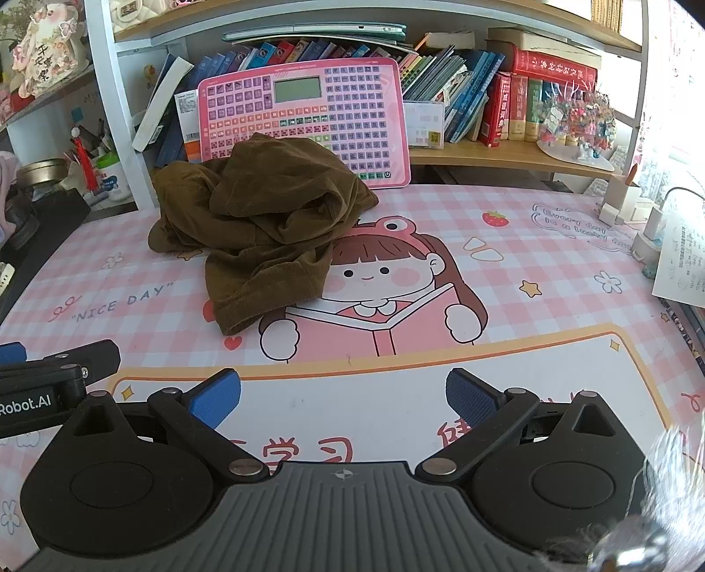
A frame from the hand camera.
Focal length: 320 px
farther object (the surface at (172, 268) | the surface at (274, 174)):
The surface at (172, 268)
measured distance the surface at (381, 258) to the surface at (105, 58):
537 mm
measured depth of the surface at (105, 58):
316 mm
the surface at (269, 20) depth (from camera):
451 mm
